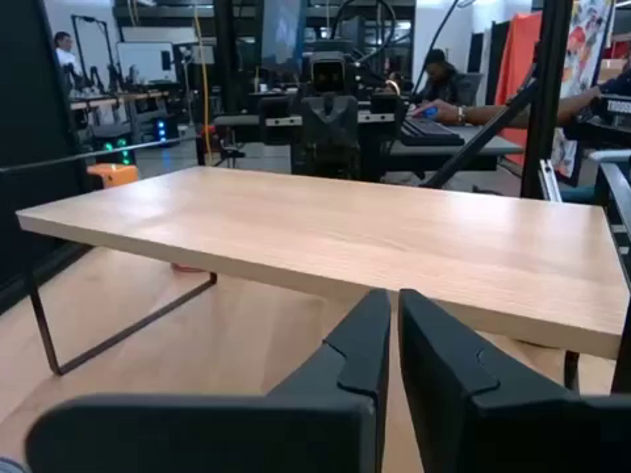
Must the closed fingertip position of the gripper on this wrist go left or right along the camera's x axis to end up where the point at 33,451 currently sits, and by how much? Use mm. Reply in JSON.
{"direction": "left", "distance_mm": 44}

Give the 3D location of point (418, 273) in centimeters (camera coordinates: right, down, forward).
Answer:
(5.4, 2.0, 21.8)

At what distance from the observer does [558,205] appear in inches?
12.48

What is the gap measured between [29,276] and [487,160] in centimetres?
93.2

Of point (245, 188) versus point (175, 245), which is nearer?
point (175, 245)

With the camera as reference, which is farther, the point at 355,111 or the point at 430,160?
the point at 430,160

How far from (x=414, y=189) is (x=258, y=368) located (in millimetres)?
212

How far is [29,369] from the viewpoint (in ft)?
1.324

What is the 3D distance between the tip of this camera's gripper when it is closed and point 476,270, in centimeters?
12.9

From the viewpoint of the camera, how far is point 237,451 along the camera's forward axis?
37 millimetres

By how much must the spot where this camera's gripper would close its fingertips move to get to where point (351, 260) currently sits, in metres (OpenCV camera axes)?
(0.001, -0.007, 0.127)

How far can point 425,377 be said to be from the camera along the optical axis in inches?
3.10

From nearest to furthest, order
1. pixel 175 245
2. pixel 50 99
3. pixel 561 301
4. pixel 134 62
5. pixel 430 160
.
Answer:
1. pixel 561 301
2. pixel 175 245
3. pixel 430 160
4. pixel 50 99
5. pixel 134 62

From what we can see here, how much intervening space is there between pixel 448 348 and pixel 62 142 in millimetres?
1960

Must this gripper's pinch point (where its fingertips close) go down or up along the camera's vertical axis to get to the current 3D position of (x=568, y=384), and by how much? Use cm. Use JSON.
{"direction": "down", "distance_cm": 10.5}

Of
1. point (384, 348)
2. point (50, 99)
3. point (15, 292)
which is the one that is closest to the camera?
point (384, 348)

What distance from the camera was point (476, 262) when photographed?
0.752 feet

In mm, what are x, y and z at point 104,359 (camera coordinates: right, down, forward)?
(-197, 115, 414)

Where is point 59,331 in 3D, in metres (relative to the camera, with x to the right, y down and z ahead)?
(-0.263, 0.099, 0.459)

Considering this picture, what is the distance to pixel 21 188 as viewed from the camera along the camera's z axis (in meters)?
1.616

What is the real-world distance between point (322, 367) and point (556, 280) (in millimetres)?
184

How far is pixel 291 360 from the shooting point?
15.58 inches

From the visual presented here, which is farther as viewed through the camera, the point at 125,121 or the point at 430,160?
the point at 125,121

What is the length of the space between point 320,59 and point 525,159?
17.38 inches

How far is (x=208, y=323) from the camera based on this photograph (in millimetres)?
461

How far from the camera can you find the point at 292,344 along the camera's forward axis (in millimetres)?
417

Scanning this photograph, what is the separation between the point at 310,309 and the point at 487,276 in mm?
288
